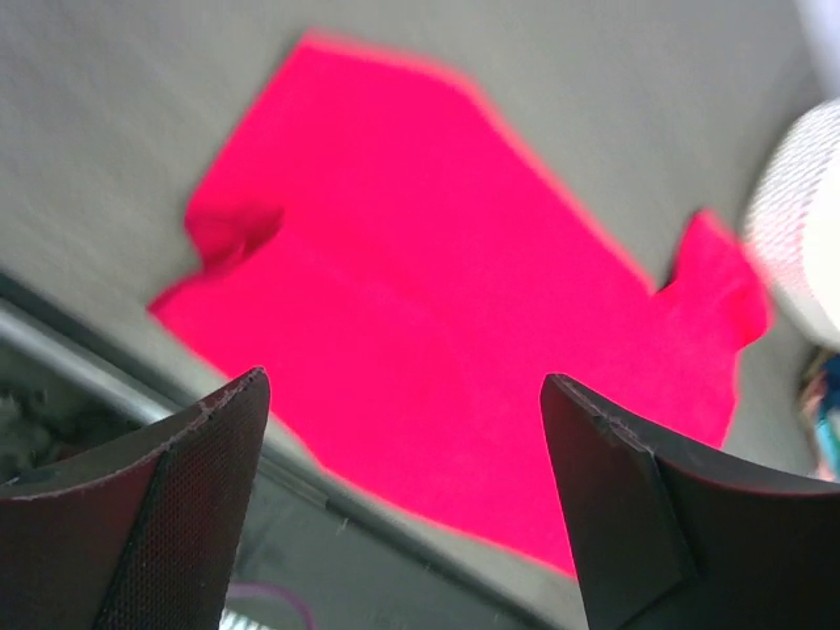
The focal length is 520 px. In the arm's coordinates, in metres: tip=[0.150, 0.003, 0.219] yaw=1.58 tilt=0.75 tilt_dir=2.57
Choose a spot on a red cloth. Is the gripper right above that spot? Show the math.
Red cloth: pixel (407, 269)
Where the gripper would land: (261, 266)
Error right in the picture ≈ 0.106 m
Error up in the picture ≈ -0.012 m
Picture right, in the arm's axes = (cos(yaw), sin(yaw)) = (cos(1.58), sin(1.58)) = (-0.009, 1.000)
Picture up, in the arm's axes = (-sin(yaw), cos(yaw)) = (-1.000, -0.009)
Move = error right × picture right + error up × picture up = 0.106 × (-0.009, 1.000) + (-0.012) × (-1.000, -0.009) = (0.011, 0.106) m
Target = tip + move = (0.150, 0.003) + (0.011, 0.106) = (0.161, 0.109) m
Distance to move = √(0.011² + 0.106²) = 0.107 m
Lined up (within 0.02 m)? 0.107 ≥ 0.02, so no
